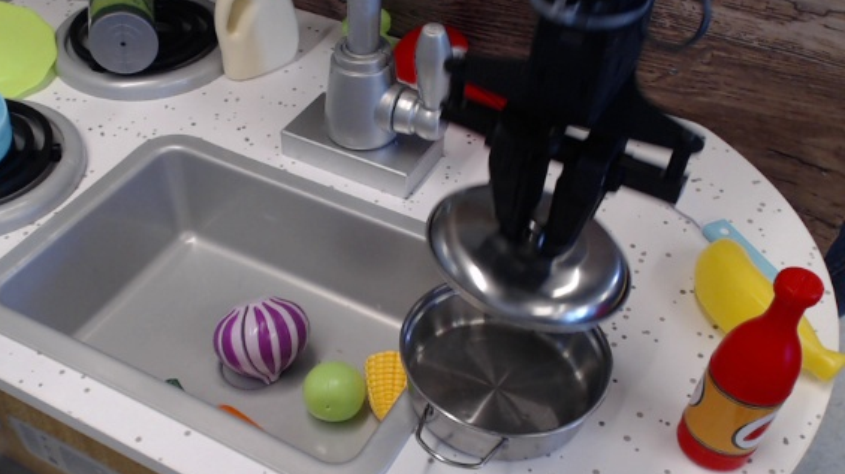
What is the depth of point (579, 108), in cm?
32.8
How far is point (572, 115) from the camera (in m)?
0.332
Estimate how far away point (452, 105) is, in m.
0.370
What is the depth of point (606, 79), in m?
0.321
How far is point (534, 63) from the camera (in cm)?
32.7
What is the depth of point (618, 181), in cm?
34.7
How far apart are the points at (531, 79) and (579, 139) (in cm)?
3.8
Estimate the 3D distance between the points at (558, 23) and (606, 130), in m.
0.049
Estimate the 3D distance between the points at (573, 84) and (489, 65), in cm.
4.6
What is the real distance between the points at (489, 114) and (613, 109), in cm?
5.1
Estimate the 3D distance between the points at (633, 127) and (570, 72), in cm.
3.3
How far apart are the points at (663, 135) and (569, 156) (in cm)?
3.8
